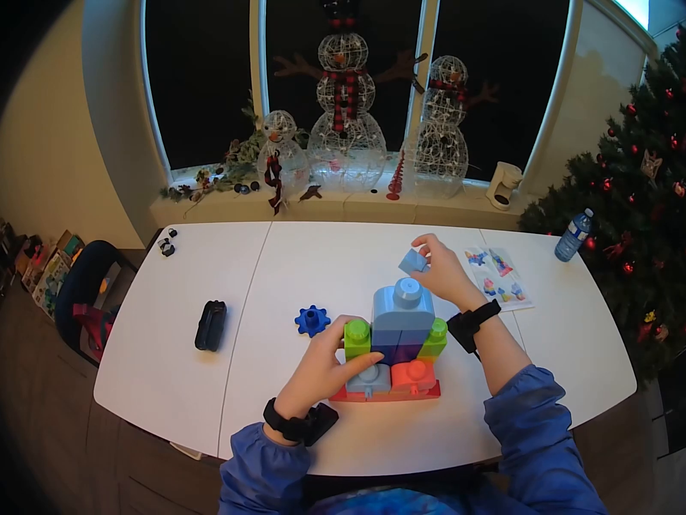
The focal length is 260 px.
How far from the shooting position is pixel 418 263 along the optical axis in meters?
0.446

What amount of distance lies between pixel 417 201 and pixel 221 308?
1.169 meters

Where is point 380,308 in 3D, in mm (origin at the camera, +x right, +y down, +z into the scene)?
(37, 51, 258)

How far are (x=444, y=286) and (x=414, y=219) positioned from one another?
1.095 metres

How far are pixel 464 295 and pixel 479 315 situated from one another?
0.122 feet

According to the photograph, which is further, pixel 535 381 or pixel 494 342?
pixel 494 342

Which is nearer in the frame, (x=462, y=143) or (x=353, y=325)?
(x=353, y=325)

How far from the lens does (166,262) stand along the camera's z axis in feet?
1.922

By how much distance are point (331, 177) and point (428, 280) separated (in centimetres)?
109.9

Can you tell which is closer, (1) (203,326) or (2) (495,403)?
(2) (495,403)

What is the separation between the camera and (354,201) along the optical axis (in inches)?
55.32

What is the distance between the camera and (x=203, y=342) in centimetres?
45.2

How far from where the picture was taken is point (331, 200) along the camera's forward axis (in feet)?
4.586

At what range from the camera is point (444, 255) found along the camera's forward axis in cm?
38.8

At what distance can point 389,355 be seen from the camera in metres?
0.342

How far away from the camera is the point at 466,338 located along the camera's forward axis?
1.182 ft

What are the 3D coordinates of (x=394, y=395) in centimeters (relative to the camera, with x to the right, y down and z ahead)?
(7.4, 21.0, 35.6)

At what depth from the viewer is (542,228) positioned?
94.1 centimetres

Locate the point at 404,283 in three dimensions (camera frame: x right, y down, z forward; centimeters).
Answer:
(5.6, 2.4, 23.8)

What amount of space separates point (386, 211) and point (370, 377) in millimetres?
1179

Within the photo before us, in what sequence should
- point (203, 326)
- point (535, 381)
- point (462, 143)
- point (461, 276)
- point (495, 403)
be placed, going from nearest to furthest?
1. point (535, 381)
2. point (495, 403)
3. point (461, 276)
4. point (203, 326)
5. point (462, 143)

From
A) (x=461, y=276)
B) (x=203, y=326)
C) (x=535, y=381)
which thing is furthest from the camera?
(x=203, y=326)

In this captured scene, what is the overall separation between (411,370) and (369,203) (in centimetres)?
118.1
